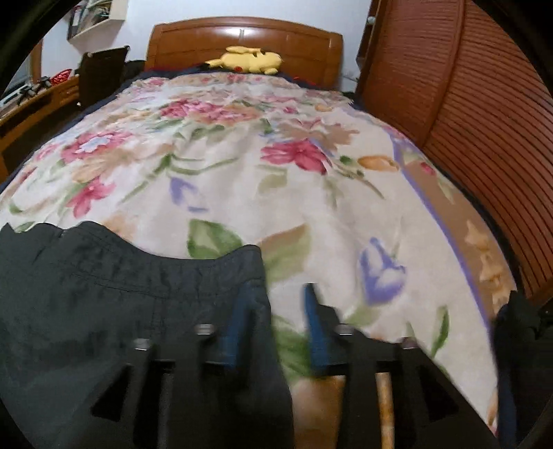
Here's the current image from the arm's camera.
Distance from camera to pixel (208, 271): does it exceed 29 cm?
no
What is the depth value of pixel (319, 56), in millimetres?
Around 1183 mm.
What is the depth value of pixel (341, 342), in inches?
Roughly 2.9 in from the viewpoint.
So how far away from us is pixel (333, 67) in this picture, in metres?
I'd say 1.237 m.
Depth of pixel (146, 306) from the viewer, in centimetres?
About 15.5 cm from the camera.
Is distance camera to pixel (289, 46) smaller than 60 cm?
no
